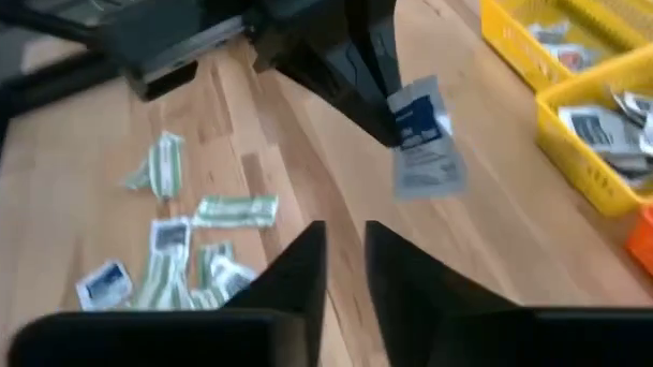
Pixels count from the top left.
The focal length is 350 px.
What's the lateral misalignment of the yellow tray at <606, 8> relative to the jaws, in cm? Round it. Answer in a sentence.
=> The side-to-side move that centers the gripper on the yellow tray at <606, 8> is 28 centimeters to the right.
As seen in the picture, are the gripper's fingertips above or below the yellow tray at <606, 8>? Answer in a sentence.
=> The gripper's fingertips appear below the yellow tray at <606, 8> in the picture.
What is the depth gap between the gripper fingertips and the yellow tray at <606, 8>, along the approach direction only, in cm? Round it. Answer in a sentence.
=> The forward distance from the fingertips along the approach axis to the yellow tray at <606, 8> is 29 centimeters.
